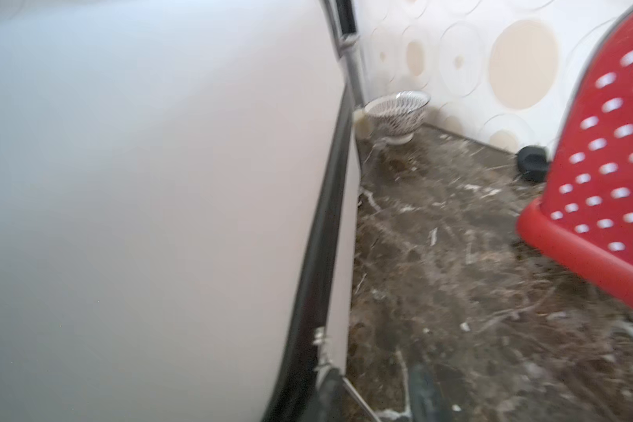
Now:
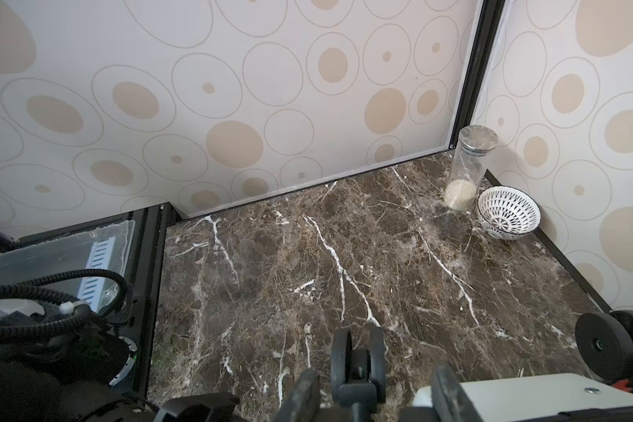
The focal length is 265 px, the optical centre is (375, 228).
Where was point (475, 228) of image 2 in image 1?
[376, 144]
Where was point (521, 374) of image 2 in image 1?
[434, 234]
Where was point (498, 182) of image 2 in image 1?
hidden
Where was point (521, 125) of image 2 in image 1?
[396, 43]
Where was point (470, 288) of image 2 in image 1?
[370, 185]
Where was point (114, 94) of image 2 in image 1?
out of view
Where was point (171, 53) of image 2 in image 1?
out of view
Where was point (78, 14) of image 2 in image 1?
out of view
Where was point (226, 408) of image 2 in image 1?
moved
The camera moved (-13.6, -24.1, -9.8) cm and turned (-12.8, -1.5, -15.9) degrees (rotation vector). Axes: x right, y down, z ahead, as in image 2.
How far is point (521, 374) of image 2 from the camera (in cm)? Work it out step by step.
Same point in image 1: (434, 234)
Lens distortion: small, but non-square pixels can throw off triangulation
Estimated depth ≈ 39.1 cm
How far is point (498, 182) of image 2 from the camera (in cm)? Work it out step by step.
Same point in image 1: hidden, so can't triangulate
Estimated depth ≈ 64.6 cm
